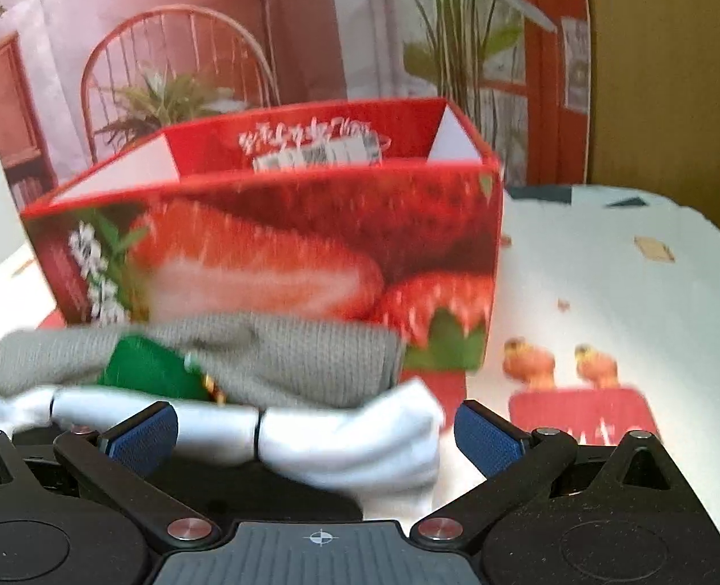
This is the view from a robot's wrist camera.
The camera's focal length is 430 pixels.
From where the camera is, is the spot at [228, 64] the more distant one compared to the spot at [171, 204]?
1: No
2: Yes
2
Is distance camera to the spot at [541, 584] smaller than 6.5 cm?
1: Yes
2: No
1
Depth check: which is nearer the camera, the spot at [561, 106] or the spot at [271, 245]?
1: the spot at [561, 106]
2: the spot at [271, 245]
2
How far apart are the spot at [228, 64] and the spot at [271, 245] in real space, point to point?
1: 25.4 cm
2: 55.7 cm
3: 11.6 cm
4: 121.9 cm
2
The spot at [541, 584] is how far from the spot at [42, 415]?
1: 37.3 cm
2: 88.4 cm
3: 57.4 cm
4: 24.3 cm
4
I'd like the distance from the camera to the spot at [42, 415].
1: 30.4 cm
2: 18.0 cm
2
Give the depth of the spot at [459, 195] relative to the camera.
1: 11.7 cm
2: 19.5 cm
3: 32.4 cm
2
